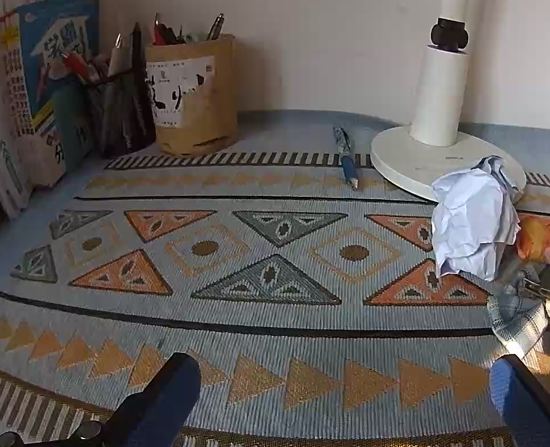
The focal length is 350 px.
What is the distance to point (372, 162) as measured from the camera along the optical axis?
0.309 metres

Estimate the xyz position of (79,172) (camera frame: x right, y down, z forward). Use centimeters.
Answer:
(-23.4, -6.3, 36.5)

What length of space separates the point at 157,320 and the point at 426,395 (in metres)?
0.148

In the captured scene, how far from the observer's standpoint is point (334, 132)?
0.377m

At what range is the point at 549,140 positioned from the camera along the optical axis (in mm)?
342

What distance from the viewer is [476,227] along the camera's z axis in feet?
0.533

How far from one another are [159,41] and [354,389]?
1.196 feet

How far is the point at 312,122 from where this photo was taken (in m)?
0.399

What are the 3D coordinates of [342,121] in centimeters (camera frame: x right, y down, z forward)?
(7.6, -12.2, 39.7)

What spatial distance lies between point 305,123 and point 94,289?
0.955 feet

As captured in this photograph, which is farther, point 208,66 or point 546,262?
point 208,66

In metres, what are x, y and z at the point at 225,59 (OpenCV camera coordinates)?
(-0.055, -0.163, 0.322)

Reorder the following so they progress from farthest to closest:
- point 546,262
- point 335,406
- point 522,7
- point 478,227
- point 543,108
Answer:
point 543,108, point 522,7, point 546,262, point 478,227, point 335,406

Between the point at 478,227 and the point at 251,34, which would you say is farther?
the point at 251,34

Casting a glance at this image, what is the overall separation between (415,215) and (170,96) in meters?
0.255

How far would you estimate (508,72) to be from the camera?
0.326 meters

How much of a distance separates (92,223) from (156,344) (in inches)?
6.11

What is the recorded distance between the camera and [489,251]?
167 mm

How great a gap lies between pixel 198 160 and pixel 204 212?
0.103 meters

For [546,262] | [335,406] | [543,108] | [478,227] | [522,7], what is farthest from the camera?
[543,108]

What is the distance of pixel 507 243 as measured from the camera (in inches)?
6.57

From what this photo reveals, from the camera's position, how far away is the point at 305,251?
226mm

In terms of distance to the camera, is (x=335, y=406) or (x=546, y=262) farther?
(x=546, y=262)
